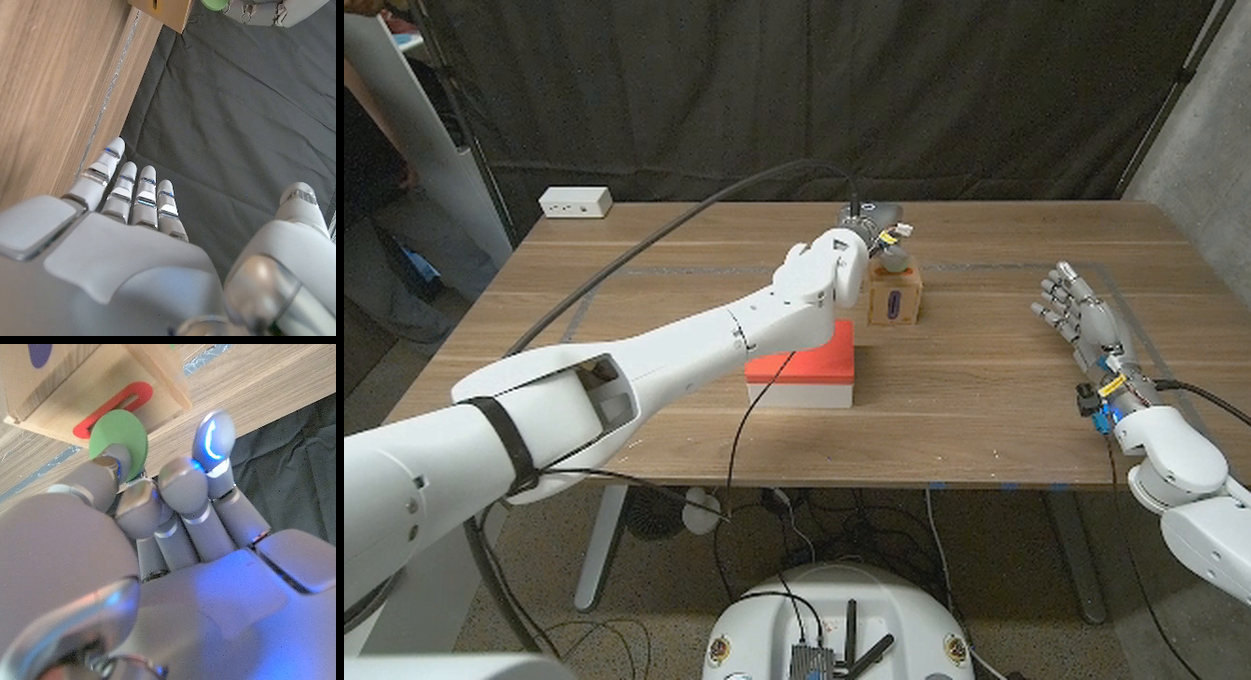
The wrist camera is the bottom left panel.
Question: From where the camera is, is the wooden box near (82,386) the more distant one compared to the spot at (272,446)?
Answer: no

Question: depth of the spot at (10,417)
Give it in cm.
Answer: 12.4cm

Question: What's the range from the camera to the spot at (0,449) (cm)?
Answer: 28.7cm

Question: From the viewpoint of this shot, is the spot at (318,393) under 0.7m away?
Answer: yes

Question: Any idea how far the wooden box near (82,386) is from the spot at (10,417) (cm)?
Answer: 4.6cm

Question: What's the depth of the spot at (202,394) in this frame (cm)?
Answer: 29.2cm

